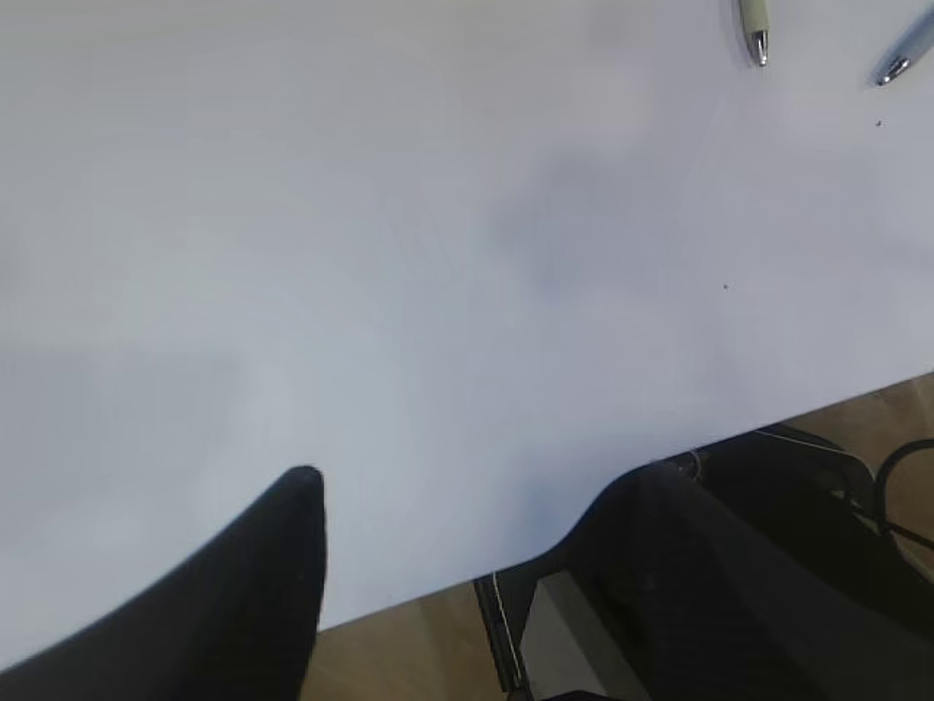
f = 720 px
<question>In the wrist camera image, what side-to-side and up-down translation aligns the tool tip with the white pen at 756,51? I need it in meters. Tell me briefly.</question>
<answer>Just 0.141 m to the right and 0.071 m up.</answer>
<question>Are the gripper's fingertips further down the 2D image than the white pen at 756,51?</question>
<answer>Yes.</answer>
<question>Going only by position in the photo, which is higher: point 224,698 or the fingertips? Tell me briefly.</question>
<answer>In the photo, the fingertips appear higher than point 224,698.</answer>
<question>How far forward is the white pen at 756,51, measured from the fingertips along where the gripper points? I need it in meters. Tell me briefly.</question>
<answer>Around 0.289 m forward.</answer>
